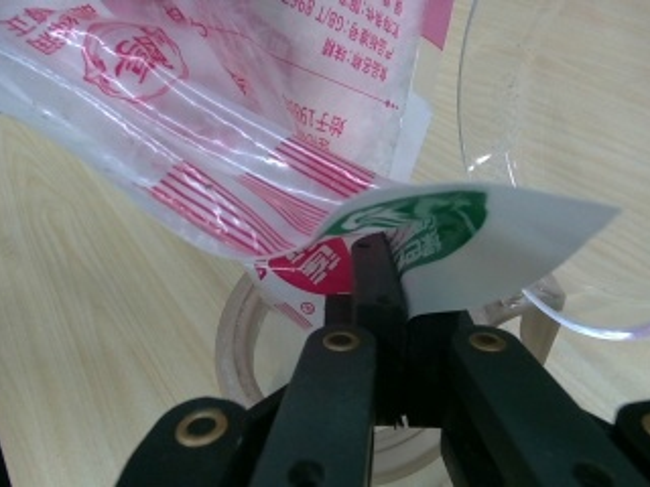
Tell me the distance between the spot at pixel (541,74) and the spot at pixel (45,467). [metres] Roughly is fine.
0.39 m
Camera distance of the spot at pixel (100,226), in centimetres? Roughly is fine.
31 cm
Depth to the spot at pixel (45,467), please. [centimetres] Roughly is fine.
22 cm
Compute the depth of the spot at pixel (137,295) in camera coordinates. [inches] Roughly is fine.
11 in
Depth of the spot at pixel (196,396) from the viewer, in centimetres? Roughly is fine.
22 cm
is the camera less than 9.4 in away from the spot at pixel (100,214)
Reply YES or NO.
NO
